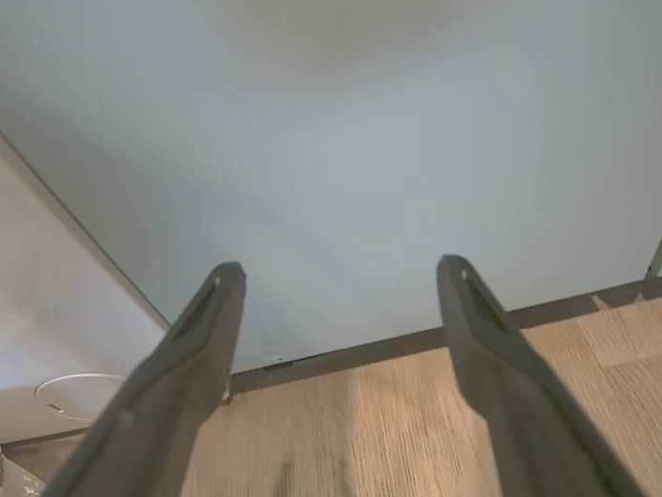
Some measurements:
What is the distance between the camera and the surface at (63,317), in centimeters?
About 36.5 centimeters
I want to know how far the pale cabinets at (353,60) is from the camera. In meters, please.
About 0.230 meters
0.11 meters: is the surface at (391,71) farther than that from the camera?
Yes
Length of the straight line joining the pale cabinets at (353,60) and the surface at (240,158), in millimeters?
About 86 millimeters
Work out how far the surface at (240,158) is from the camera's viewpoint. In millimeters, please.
About 268 millimeters
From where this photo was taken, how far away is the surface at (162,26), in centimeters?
About 20.6 centimeters
